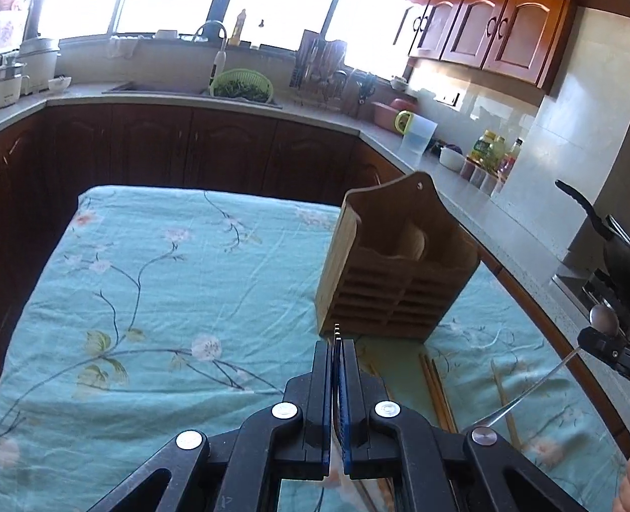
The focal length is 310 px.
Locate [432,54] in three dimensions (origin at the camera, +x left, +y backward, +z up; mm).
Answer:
(-592, -1304, 1067)

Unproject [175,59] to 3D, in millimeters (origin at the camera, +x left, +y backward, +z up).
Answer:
(806, -1398, 1125)

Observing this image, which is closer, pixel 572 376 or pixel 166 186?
pixel 572 376

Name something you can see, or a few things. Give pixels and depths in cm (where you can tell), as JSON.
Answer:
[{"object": "wooden utensil holder", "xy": [393, 260], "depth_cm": 29.7}, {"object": "metal fork", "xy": [337, 329]}, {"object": "teal floral cloth", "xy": [154, 288], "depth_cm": 33.4}]

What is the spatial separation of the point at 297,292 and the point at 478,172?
1117 mm

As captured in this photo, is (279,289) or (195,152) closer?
(279,289)

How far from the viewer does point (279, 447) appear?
0.225ft

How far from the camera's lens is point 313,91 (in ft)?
5.258

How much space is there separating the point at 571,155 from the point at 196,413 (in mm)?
1126

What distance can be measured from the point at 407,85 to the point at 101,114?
1819 millimetres

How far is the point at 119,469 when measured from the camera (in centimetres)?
16.5

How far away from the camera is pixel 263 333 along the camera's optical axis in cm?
33.1

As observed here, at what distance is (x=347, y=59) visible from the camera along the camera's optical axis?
5.527 ft

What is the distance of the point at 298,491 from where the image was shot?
201 mm

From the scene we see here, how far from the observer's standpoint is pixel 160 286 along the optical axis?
0.340 meters

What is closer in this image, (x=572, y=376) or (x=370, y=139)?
(x=572, y=376)

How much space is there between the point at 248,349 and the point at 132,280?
0.548 feet

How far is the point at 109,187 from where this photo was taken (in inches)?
18.79
